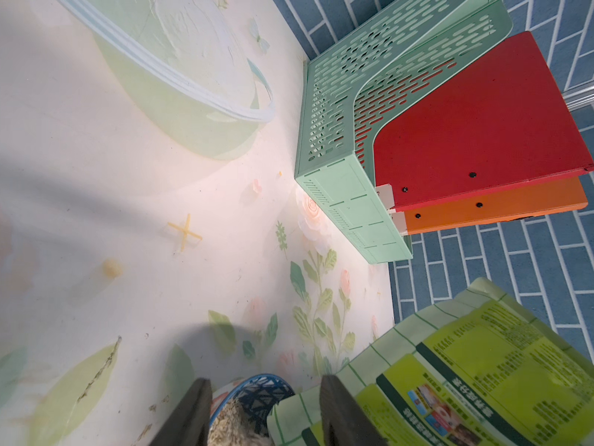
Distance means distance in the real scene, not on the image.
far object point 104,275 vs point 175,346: Point 175,346.
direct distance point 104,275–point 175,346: 7.0 cm.
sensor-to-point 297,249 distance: 34.6 cm.
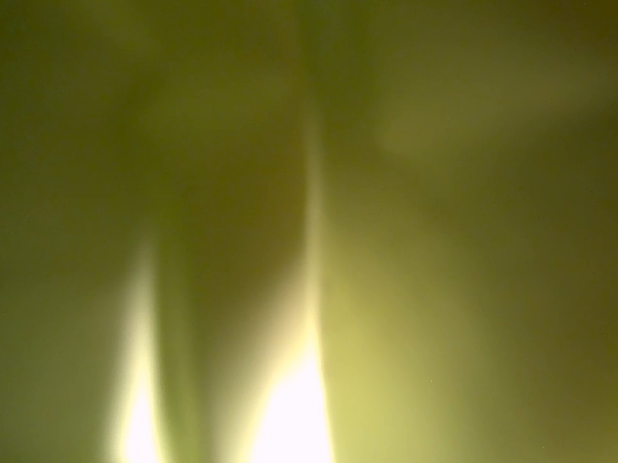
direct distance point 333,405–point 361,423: 0.5 cm.
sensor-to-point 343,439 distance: 4.2 cm.
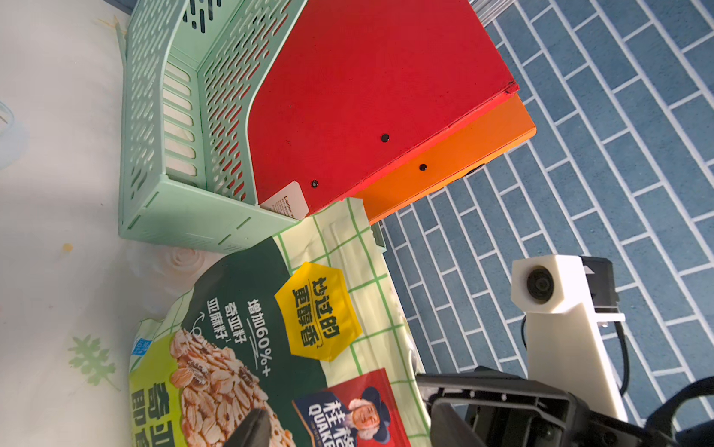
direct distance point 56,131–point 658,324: 77.8 cm.
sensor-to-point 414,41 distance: 28.5 cm.
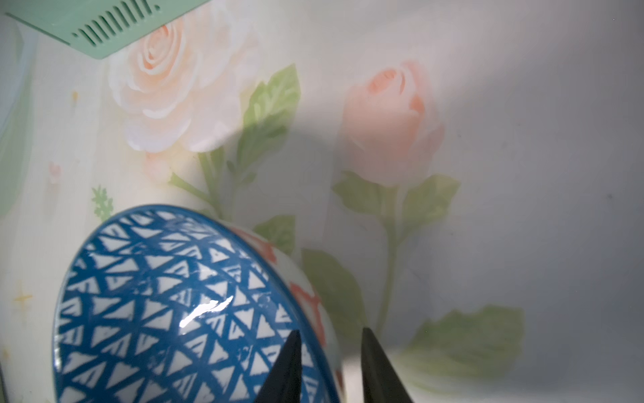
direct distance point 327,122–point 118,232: 11.2 cm.
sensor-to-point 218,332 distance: 11.9 cm.
